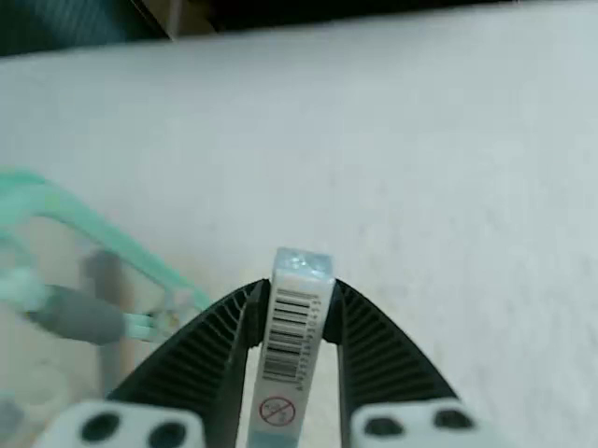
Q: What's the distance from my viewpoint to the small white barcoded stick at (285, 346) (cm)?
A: 13.3
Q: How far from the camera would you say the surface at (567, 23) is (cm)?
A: 40.2
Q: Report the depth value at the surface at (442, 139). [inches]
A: 14.8
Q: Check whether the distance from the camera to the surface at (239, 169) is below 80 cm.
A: yes
